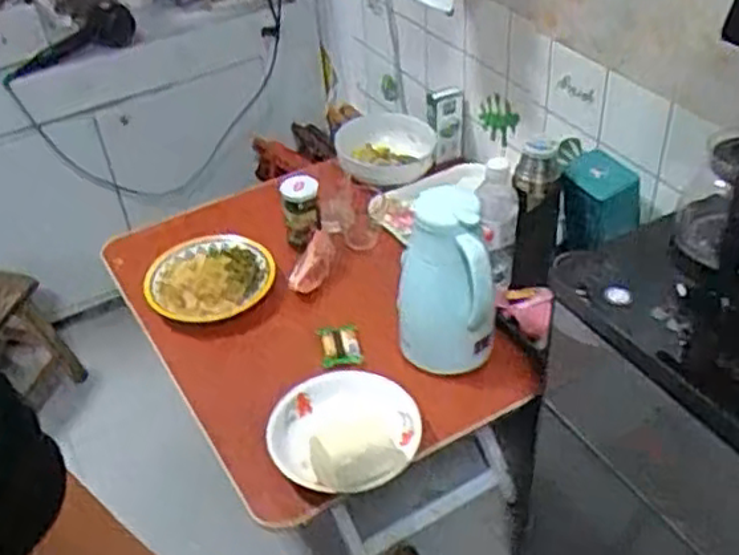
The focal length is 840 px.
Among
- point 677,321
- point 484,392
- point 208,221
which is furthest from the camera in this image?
point 208,221

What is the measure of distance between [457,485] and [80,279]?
0.932m

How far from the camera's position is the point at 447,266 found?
3.467 ft

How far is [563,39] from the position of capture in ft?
3.888

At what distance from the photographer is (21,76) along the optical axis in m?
1.659

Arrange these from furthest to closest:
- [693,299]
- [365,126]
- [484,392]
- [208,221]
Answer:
[365,126] → [208,221] → [484,392] → [693,299]

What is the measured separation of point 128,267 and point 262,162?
59.8 cm

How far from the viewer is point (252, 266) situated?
4.254 ft

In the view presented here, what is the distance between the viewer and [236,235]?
134.0 cm

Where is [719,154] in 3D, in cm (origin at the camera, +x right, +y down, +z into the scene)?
(34.3, -12.0, 81.9)

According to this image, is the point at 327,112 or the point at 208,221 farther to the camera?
the point at 327,112

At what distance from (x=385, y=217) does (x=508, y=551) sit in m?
0.592

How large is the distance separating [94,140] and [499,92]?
90.2 cm

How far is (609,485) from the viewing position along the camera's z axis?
1.369m

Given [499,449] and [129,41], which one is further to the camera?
[129,41]

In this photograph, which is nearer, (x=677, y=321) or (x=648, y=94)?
(x=677, y=321)

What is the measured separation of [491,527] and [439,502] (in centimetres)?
9.8

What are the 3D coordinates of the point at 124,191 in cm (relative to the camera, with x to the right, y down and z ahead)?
(-52.2, -18.2, 178.4)

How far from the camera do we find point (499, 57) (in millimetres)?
1334

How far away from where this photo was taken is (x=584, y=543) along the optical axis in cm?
136.2

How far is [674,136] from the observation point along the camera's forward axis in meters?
1.106

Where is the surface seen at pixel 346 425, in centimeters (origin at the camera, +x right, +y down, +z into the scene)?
(-2.8, 18.6, 105.4)

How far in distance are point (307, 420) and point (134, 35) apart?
110.8 cm
